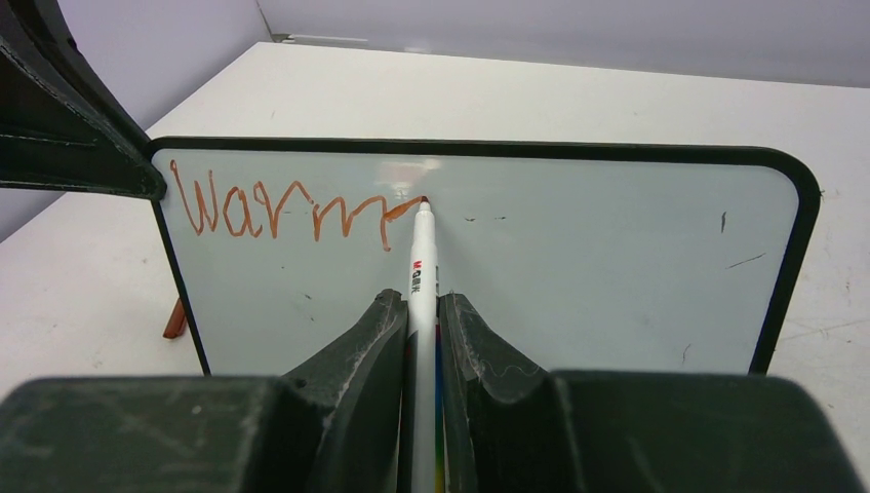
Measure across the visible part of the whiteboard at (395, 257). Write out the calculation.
Physical size ≈ 29.8 cm
Opposite edges: (170, 255), (799, 263)
Apparent size = √((799 - 170)² + (263 - 255)²) = 629 px
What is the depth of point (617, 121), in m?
0.496
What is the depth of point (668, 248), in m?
0.170
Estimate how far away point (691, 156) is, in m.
0.157
